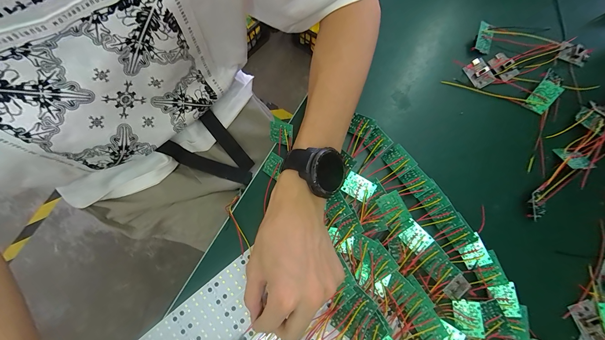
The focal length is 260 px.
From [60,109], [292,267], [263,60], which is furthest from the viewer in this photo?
[263,60]

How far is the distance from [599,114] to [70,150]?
630mm

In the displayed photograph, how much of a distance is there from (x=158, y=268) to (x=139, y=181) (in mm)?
741

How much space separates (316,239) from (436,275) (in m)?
0.145

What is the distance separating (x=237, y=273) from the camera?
11.41 inches

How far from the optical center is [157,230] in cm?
45.7

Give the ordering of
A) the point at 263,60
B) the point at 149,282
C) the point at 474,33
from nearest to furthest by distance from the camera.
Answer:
1. the point at 474,33
2. the point at 149,282
3. the point at 263,60

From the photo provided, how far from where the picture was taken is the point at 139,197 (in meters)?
0.406

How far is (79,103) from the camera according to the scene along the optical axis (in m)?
0.269

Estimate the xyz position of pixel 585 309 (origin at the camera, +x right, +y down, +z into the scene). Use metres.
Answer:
(0.312, 0.153, 0.284)

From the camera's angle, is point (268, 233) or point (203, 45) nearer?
point (268, 233)

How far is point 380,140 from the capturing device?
308mm

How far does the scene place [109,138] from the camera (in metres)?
0.306

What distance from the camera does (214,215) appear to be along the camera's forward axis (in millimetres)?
420

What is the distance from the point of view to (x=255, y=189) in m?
0.313

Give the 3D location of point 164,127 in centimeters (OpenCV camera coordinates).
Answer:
(-18.8, -5.8, 35.2)

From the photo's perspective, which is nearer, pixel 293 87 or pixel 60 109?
pixel 60 109

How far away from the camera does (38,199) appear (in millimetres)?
1051

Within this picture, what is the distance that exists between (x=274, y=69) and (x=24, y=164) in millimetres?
982

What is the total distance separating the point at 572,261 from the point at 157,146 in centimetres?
53.7

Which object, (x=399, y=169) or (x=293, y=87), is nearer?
(x=399, y=169)

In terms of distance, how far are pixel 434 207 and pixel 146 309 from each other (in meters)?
1.055

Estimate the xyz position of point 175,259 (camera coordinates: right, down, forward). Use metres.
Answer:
(-0.481, 0.340, 0.979)
